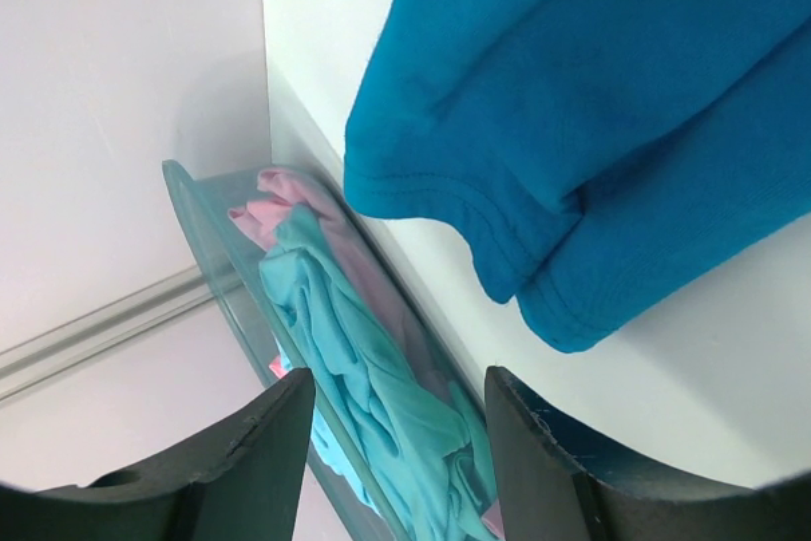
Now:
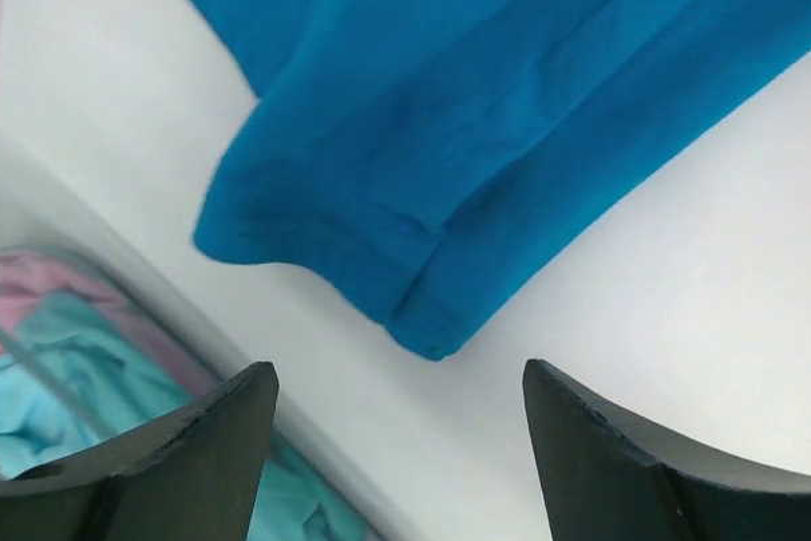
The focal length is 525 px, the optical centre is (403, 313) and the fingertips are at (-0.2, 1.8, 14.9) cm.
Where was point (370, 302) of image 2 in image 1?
[493, 277]
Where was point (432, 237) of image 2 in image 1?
[556, 220]
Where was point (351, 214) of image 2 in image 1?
[489, 178]
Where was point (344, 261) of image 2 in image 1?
[482, 227]
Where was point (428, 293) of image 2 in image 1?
[553, 281]
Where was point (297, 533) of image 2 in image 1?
[437, 463]
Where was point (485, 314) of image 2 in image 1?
[616, 319]
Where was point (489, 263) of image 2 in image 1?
[614, 263]
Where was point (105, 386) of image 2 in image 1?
[317, 292]
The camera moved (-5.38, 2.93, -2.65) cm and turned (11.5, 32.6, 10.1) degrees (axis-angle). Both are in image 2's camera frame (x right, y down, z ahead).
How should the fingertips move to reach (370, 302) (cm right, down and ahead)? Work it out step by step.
In image 1: (493, 277)
Lens distortion: small
With the camera's turn undone = (493, 277) rotated by (-11.5, -32.6, -10.1) degrees = (183, 399)
Disparity in x = 183 - 370 = -187 px
Pixels from centre = 183 - 403 = -220 px
Depth = (focal length · move right - pixels from centre · move ahead) / disparity = (525 · (-5.38) - (-220) · (-2.65)) / (-187) = (-2824.5 - 583) / (-187) = -3407.5 / (-187) = 18.2 cm
Right of the camera = (x - centre x) · depth / focal length = (370 - 403) · 18.2 / 525 = -1.1 cm
Down from the camera = (y - centre y) · depth / focal length = (302 - 313) · 18.2 / 525 = -0.4 cm
From the fingertips = (right, down, depth) - fingertips = (-1.1, -0.4, 18.2) - (-0.2, 1.8, 14.9) = (-0.9, -2.2, 3.3) cm
Would the fingertips close on that exact spot? no
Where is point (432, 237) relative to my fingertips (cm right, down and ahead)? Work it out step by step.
In image 1: (556, 220)
Lens distortion: small
With the camera's turn undone = (556, 220) rotated by (-11.5, -32.6, -10.1) degrees = (240, 330)
Disparity in x = 240 - 432 = -192 px
Pixels from centre = 240 - 403 = -163 px
Depth = (focal length · move right - pixels from centre · move ahead) / disparity = (525 · (-5.38) - (-163) · (-2.65)) / (-192) = (-2824.5 - 431.95) / (-192) = -3256.45 / (-192) = 17.0 cm
Right of the camera = (x - centre x) · depth / focal length = (432 - 403) · 17.0 / 525 = 0.9 cm
Down from the camera = (y - centre y) · depth / focal length = (237 - 313) · 17.0 / 525 = -2.5 cm
From the fingertips = (right, down, depth) - fingertips = (0.9, -2.5, 17.0) - (-0.2, 1.8, 14.9) = (1.1, -4.3, 2.1) cm
Would the fingertips close on that exact spot? no
